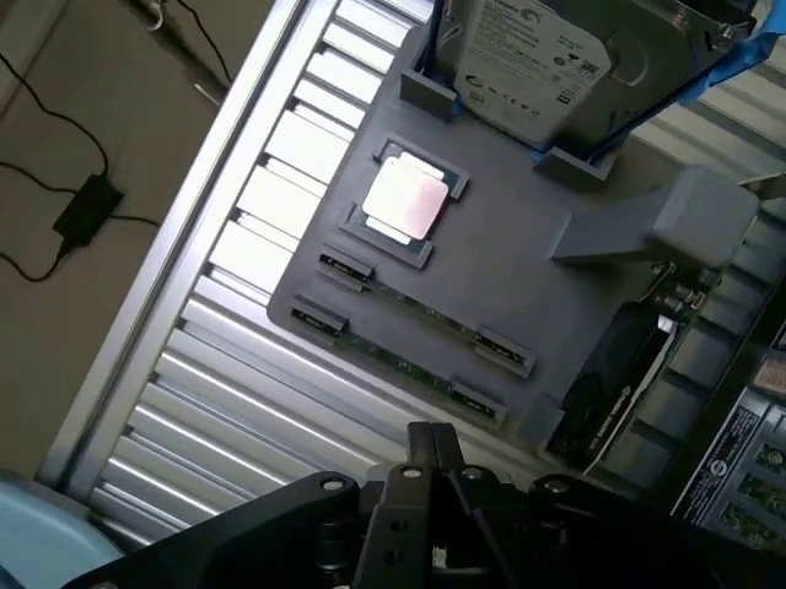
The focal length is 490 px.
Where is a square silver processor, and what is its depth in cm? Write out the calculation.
Pixel: (405, 199)
Edge pixels: (374, 181), (436, 214)
Size in pixels = sqrt((436 - 374)^2 + (214 - 181)^2) = 70 px
Real size: about 4.1 cm
Distance from the camera = focal length * real size / size in pixels = 490 * 4.1 / 70 = 28.7 cm
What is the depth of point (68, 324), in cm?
117.8
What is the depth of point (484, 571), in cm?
8.1
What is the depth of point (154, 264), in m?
0.311
